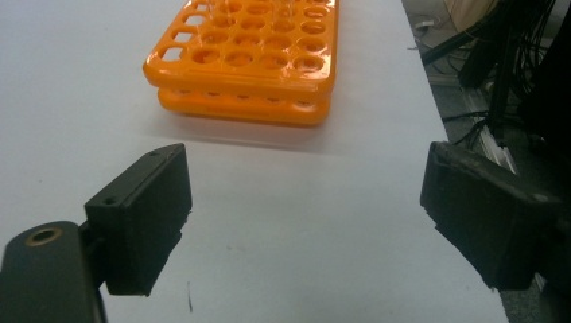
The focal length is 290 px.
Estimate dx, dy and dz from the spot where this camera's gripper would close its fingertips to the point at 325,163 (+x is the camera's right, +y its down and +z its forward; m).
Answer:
(0.018, -0.005, 0.086)

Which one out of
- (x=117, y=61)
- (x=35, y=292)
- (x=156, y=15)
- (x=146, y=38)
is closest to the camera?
(x=35, y=292)

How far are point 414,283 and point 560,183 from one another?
1245 mm

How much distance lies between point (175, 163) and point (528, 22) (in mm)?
1438

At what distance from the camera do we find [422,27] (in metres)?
1.66

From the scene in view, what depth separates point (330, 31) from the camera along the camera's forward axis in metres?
0.21

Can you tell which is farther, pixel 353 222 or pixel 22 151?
pixel 22 151

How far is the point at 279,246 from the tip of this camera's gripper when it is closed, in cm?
6.6

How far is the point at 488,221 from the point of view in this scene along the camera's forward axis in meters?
0.07

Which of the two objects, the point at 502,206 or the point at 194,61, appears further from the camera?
the point at 194,61

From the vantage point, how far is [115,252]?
67 mm

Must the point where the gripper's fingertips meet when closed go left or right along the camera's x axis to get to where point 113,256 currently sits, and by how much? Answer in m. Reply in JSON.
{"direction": "left", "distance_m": 0.048}

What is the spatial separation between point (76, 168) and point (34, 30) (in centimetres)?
21.2

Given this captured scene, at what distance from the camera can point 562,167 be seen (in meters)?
1.04

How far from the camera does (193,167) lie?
7.74 inches

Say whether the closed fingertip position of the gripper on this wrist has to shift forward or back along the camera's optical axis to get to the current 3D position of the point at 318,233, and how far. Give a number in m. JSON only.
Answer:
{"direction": "forward", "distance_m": 0.055}

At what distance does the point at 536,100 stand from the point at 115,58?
4.168 ft

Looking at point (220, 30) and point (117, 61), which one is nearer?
point (220, 30)

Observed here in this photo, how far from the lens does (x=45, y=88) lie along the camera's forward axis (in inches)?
9.68

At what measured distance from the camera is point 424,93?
247mm

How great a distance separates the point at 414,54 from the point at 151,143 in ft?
0.82

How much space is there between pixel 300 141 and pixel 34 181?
17.8 cm

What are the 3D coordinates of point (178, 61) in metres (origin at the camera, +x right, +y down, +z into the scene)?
(-0.070, -0.065, 0.191)

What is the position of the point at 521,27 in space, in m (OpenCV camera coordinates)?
(0.877, -0.496, 1.077)

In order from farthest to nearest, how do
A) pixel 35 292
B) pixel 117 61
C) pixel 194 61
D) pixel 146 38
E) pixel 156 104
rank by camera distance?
1. pixel 146 38
2. pixel 117 61
3. pixel 156 104
4. pixel 194 61
5. pixel 35 292

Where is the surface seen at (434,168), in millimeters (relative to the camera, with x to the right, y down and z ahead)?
(46, 2, 90)

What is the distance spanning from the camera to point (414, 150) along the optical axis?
206 mm
